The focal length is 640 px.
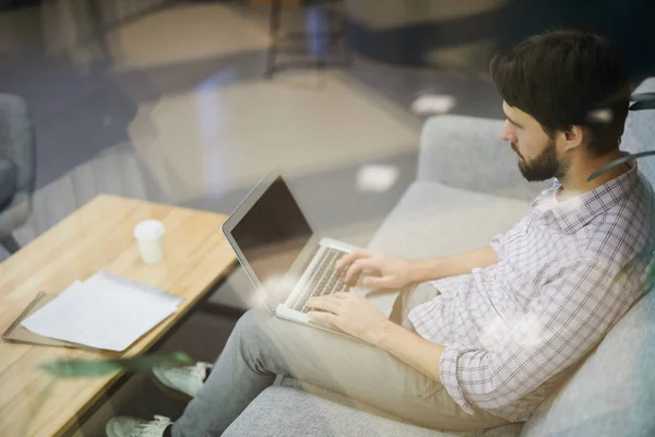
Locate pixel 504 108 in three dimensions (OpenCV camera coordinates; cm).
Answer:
(36, -22, 128)

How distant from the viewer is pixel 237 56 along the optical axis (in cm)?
422

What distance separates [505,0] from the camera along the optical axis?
3.79 m

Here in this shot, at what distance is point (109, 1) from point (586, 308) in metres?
4.37

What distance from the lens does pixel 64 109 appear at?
315cm

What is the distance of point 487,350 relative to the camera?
1204 millimetres

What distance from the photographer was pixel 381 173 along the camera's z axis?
2980mm

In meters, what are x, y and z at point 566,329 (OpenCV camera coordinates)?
(0.40, 0.18, 1.07)

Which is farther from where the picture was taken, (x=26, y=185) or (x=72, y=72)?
(x=72, y=72)

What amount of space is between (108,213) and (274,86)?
2.12 meters

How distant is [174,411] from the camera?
1746 mm

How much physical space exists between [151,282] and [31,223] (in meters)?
0.53

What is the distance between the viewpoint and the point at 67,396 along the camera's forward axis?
1314 mm

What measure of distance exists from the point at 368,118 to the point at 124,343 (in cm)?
230

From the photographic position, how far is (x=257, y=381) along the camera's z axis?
1403mm

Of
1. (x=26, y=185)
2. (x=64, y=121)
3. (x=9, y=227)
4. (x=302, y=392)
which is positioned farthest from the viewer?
(x=64, y=121)

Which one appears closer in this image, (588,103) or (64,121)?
(588,103)

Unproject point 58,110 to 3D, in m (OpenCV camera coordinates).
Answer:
(-1.31, -0.52, 3.11)

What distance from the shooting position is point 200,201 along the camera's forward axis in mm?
2744

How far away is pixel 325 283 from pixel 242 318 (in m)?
0.25

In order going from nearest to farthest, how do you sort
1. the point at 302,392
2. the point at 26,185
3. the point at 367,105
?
1. the point at 302,392
2. the point at 26,185
3. the point at 367,105

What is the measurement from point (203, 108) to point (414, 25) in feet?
4.59

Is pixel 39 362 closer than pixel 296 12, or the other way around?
pixel 39 362
